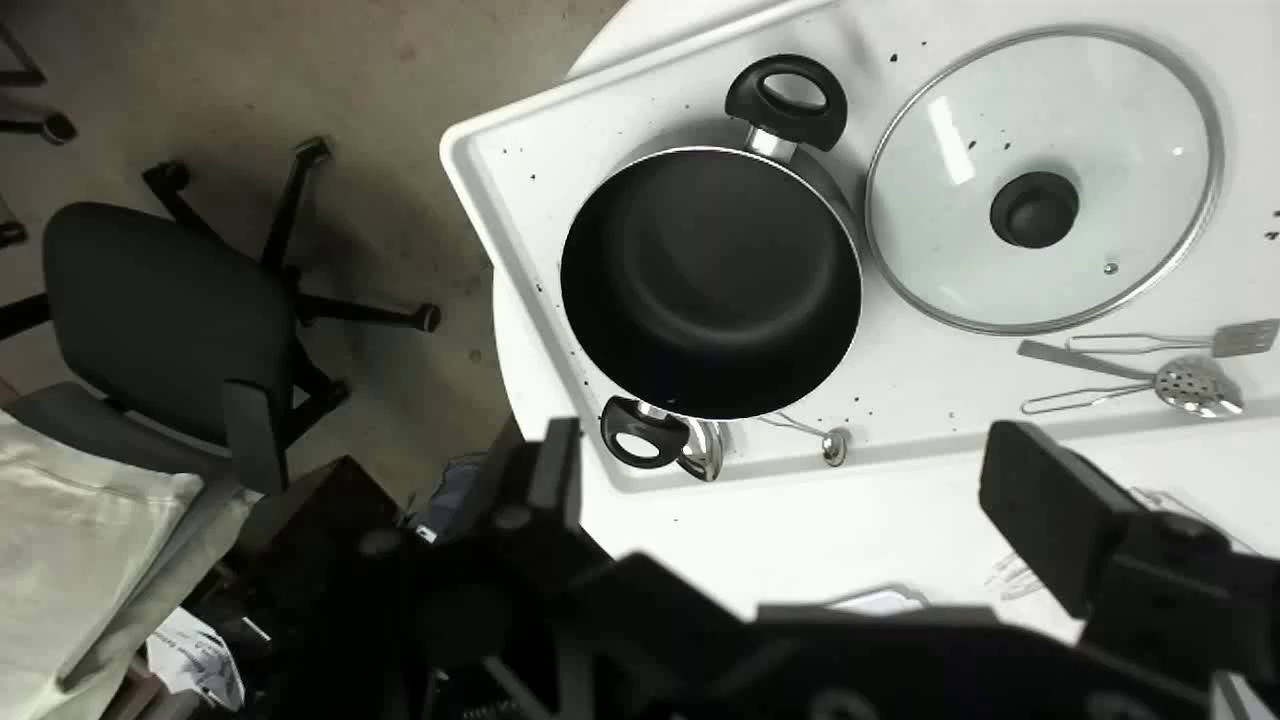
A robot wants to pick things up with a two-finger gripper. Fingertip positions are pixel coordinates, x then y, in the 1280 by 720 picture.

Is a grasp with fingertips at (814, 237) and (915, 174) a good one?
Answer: No

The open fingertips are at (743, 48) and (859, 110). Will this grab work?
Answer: Yes

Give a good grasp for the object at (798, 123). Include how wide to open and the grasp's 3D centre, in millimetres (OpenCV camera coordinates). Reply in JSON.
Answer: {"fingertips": [[732, 124], [856, 89]], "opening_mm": 88, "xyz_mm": [106, -180, 516]}

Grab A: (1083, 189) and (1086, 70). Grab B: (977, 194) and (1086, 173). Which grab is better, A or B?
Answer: B

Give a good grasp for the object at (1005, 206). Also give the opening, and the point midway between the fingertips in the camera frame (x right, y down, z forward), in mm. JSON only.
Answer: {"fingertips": [[977, 228], [1085, 176]], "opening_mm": 80, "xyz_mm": [299, -124, 566]}

